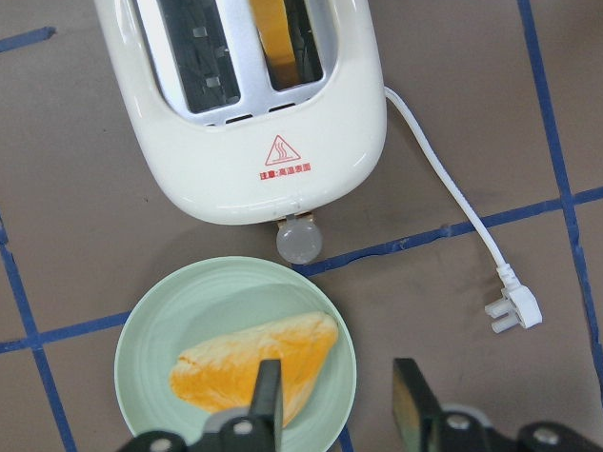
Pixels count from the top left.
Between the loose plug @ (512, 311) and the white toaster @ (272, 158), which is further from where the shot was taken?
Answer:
the loose plug
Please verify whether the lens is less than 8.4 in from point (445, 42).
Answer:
no
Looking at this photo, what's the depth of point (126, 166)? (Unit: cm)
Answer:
37.1 cm
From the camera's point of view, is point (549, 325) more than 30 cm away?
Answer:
yes
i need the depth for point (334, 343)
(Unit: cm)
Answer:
37.1 cm
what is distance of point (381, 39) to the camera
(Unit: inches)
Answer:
14.2 in
